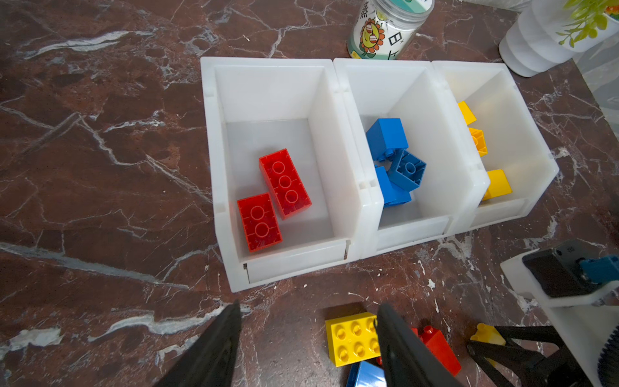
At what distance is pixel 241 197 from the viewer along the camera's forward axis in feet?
0.764

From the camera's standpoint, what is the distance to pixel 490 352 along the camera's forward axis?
8.41 inches

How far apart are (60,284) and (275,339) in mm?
187

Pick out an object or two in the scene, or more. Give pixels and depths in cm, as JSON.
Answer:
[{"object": "six-stud yellow brick", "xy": [352, 337], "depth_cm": 20.2}]

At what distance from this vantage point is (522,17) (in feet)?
1.260

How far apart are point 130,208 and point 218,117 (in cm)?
12.8

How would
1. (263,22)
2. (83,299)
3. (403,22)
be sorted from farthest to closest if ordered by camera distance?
(263,22)
(403,22)
(83,299)

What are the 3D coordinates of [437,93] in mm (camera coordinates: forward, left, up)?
(236, -140, 100)

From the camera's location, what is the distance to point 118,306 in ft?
0.611

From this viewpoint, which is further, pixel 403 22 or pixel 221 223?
pixel 403 22

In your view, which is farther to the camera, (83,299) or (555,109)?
(555,109)

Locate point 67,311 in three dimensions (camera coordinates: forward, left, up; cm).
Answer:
(17.8, 19.8, -9.1)

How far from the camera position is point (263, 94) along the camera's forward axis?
0.731ft

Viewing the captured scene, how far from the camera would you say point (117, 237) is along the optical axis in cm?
20.0

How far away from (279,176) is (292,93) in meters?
0.084

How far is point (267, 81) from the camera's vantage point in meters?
0.208

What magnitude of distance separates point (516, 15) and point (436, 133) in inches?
20.22

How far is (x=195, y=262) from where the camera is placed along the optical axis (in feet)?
0.684
